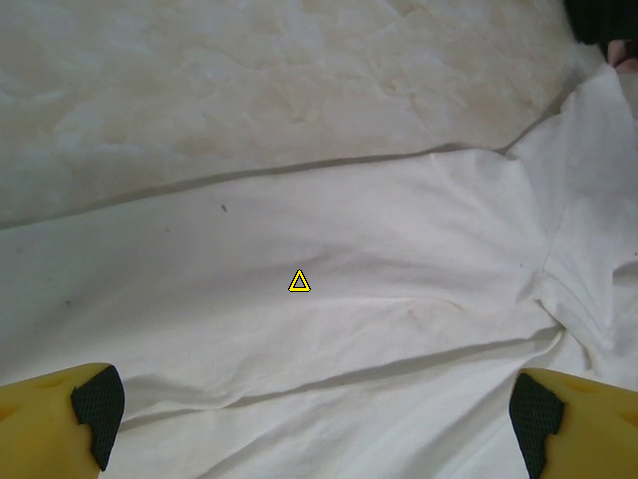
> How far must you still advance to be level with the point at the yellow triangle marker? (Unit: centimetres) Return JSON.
{"result_cm": 12.5}
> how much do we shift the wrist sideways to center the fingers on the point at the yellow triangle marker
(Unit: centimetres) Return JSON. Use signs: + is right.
{"right_cm": -0.9}
